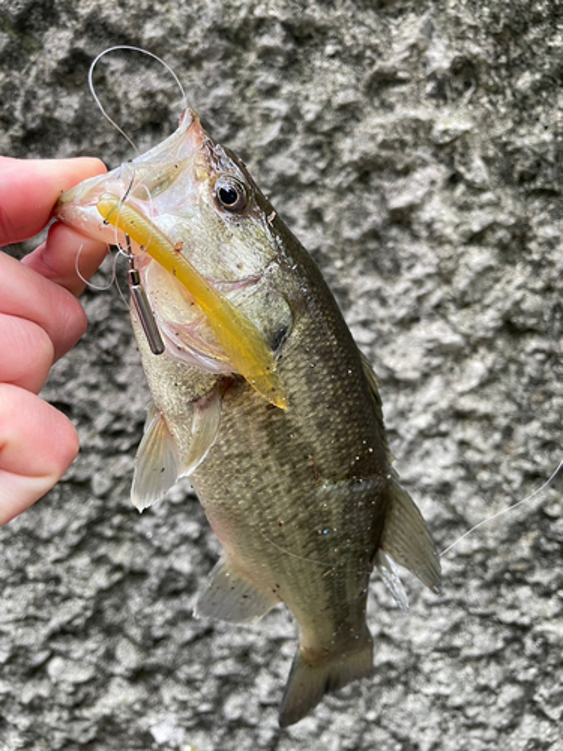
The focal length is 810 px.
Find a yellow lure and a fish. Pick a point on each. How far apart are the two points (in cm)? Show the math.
Yellow lure: pixel (206, 299), depth ≈ 20.5 cm
Fish: pixel (258, 406), depth ≈ 22.0 cm
Gap in the image plane ≈ 3.1 cm
Depth gap = 22.0 − 20.5 = 1.5 cm
Straight-line distance = √(gap in the image plane² + depth gap²) = √(3.1² + 1.5²) = 3.4 cm
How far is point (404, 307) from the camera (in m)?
0.296
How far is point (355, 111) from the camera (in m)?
0.282
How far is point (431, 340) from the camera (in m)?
0.298
